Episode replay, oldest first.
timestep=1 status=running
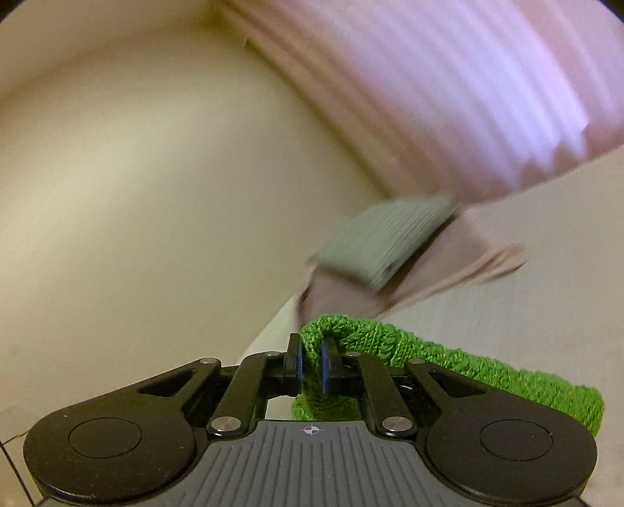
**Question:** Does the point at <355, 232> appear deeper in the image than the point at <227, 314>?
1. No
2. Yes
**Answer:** 1. No

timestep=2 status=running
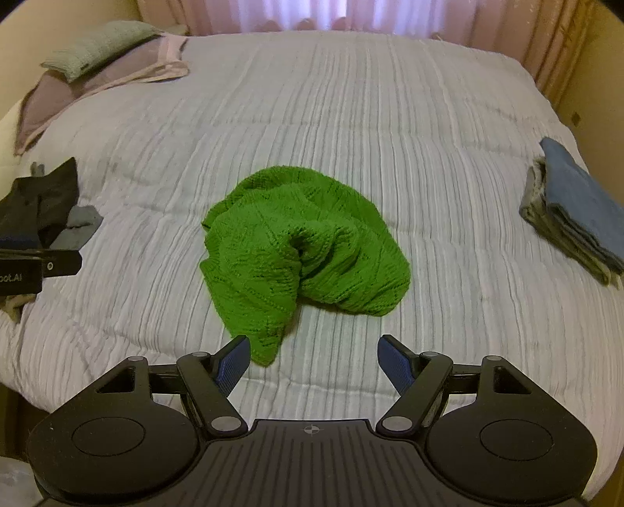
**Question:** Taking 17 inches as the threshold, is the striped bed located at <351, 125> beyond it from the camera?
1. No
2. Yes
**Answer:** 2. Yes

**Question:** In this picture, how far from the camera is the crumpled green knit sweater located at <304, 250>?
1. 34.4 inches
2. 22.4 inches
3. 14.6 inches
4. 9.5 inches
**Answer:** 3. 14.6 inches

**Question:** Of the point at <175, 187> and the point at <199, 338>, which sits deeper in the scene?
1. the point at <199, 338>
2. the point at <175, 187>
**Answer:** 2. the point at <175, 187>

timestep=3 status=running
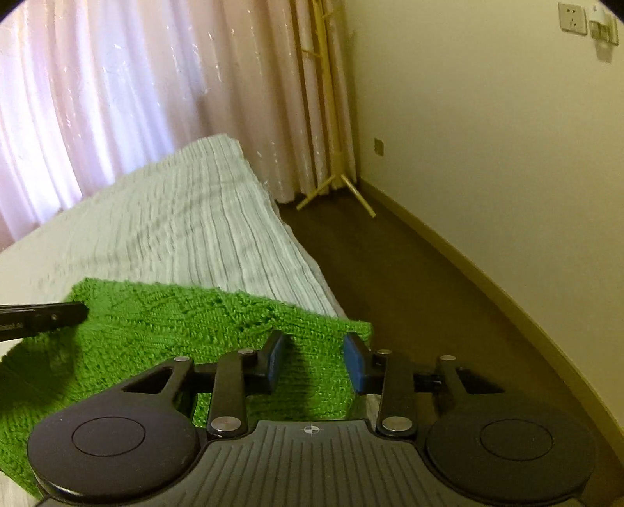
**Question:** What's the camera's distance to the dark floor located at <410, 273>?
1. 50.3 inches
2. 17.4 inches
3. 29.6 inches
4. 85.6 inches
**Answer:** 1. 50.3 inches

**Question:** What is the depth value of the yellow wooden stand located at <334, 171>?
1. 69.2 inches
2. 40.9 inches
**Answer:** 1. 69.2 inches

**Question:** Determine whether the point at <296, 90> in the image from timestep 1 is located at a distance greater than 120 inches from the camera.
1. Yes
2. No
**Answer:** 2. No

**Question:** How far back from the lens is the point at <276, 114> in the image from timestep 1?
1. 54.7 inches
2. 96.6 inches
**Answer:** 1. 54.7 inches

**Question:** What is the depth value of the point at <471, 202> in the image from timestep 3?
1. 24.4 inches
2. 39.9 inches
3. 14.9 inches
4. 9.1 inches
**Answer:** 2. 39.9 inches

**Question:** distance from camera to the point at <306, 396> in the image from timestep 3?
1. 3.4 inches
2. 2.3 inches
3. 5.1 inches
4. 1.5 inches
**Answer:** 3. 5.1 inches

